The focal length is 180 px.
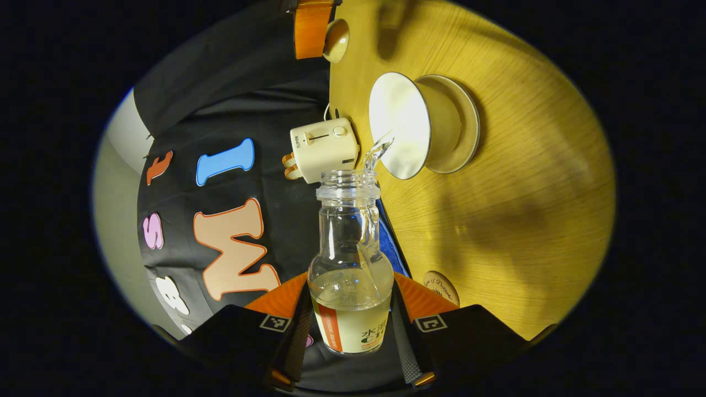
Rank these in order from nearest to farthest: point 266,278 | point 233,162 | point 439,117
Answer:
point 439,117
point 266,278
point 233,162

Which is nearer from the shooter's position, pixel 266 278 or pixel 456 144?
pixel 456 144

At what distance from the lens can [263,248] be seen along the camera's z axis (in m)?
0.374

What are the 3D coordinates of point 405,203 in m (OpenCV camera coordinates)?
(0.073, 0.003, 0.238)

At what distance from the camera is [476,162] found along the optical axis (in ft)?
0.337

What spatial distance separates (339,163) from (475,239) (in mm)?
282

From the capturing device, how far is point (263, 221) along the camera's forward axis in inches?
15.82

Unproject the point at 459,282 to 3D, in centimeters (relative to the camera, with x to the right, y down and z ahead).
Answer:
(11.3, 9.7, 14.5)

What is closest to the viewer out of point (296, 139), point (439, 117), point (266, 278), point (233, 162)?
point (439, 117)

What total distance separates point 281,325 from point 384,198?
275mm

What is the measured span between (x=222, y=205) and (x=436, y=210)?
19.64 inches

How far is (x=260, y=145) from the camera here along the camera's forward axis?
0.465m

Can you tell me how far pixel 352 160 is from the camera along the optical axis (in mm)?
336

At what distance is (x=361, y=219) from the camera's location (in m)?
0.098

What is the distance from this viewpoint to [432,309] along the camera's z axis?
0.243 feet

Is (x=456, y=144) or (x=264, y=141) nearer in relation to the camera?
(x=456, y=144)

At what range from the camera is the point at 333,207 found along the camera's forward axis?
9.6 centimetres

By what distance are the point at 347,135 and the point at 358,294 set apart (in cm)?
29.0

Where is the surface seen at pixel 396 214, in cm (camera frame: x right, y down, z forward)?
(6.9, 2.3, 27.3)

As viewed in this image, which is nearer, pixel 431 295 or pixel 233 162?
pixel 431 295

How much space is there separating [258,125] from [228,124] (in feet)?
0.420

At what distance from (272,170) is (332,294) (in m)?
0.445

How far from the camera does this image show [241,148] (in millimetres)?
448
